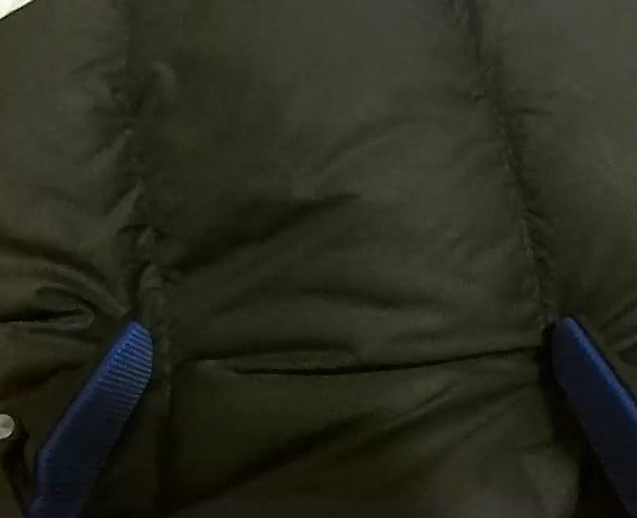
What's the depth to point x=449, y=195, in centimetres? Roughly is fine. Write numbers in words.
twelve centimetres

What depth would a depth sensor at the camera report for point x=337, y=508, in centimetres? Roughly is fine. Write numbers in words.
nine centimetres

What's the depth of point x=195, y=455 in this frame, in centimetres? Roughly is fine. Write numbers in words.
eleven centimetres

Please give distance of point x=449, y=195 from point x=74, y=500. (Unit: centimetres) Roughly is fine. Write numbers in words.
eleven centimetres

